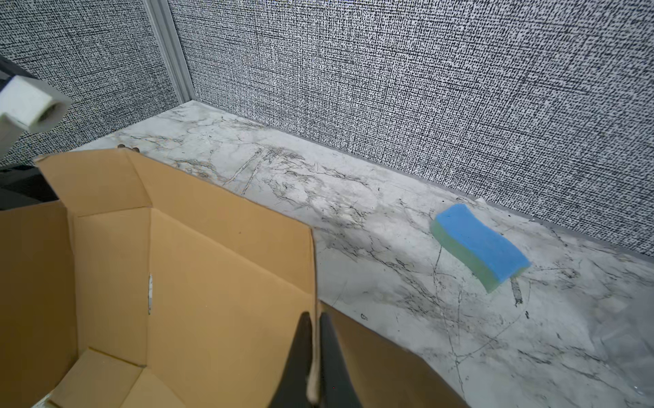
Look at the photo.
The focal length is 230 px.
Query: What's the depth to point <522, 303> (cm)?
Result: Point <522, 303> sits about 28.3 centimetres away.
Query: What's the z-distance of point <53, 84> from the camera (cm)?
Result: 48.0 centimetres.
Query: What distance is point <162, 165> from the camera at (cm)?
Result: Maybe 16.5 centimetres.
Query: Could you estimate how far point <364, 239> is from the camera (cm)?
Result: It's 34.6 centimetres away.
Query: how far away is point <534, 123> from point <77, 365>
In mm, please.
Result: About 612 millimetres, straight-line.
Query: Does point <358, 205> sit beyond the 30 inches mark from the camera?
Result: nope
